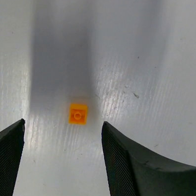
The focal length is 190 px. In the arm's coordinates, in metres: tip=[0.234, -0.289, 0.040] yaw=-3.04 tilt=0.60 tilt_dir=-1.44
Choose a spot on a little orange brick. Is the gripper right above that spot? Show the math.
Little orange brick: at (78, 113)
Spot straight below the gripper: (65, 109)
Error right in the picture ≈ 0.013 m
Error up in the picture ≈ -0.003 m
Picture right, in the arm's axes = (cos(yaw), sin(yaw)) = (cos(-3.04), sin(-3.04)) = (-0.995, -0.101)
Picture up, in the arm's axes = (-sin(yaw), cos(yaw)) = (0.101, -0.995)
Move = error right × picture right + error up × picture up = 0.013 × (-0.995, -0.101) + (-0.003) × (0.101, -0.995) = (-0.013, 0.002) m
Target = tip + move = (0.234, -0.289) + (-0.013, 0.002) = (0.221, -0.287) m
Distance to move = √((-0.013)² + 0.002²) = 0.013 m
Lined up (within 0.02 m)? 0.013 < 0.02, so yes
